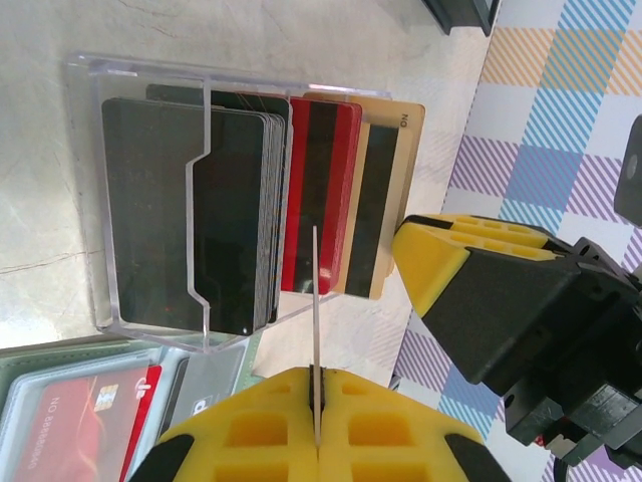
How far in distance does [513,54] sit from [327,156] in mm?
617

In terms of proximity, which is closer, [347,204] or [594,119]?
[347,204]

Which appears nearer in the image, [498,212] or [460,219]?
[460,219]

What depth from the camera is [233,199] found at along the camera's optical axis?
135 millimetres

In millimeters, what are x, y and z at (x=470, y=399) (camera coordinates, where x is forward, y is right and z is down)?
(666, 265, 267)

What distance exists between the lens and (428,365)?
699 millimetres

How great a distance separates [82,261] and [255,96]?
0.090 metres

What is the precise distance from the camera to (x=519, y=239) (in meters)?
0.176

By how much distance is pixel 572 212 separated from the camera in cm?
59.0

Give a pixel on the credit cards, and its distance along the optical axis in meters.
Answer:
[321, 181], 0.164 meters

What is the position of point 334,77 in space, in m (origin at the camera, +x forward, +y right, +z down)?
(0.256, 0.013, -0.107)

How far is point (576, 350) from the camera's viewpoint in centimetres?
14.5

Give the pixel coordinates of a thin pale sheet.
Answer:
[314, 301]

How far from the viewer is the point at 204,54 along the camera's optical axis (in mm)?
167

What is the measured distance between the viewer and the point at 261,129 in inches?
5.04

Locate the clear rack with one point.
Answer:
(149, 333)

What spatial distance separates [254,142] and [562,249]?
5.57 inches

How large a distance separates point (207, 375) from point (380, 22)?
0.266 m

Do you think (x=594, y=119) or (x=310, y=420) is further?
(x=594, y=119)

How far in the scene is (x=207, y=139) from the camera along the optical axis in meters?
0.126
